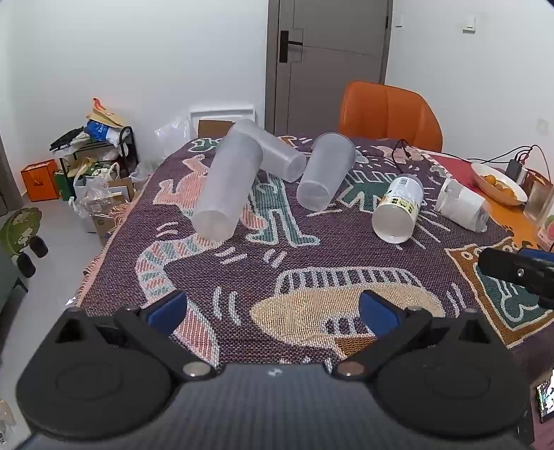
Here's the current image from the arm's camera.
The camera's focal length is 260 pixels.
Prompt: Find the depth of pixel [303, 42]. [meters] Return JSON.
Response: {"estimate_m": 1.45}

Prompt: Tell me how far into the scene pixel [85, 250] sits, measured from the camera. [meters] Return JSON.
Response: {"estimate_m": 1.29}

Prompt: Where along the depth axis is pixel [252, 192], counting from the camera? [meters] Return JSON.
Response: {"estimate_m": 0.43}

Prompt: Report the point-to-point distance between pixel [426, 73] and pixel [303, 42]. [meters] Return JSON.
Response: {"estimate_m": 0.82}

Prompt: When you look at this photo, can you tell me which of the two, pixel [144, 121] or pixel [426, 73], is positioned farther away from the camera that took it? Return JSON.
Response: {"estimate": "pixel [144, 121]"}

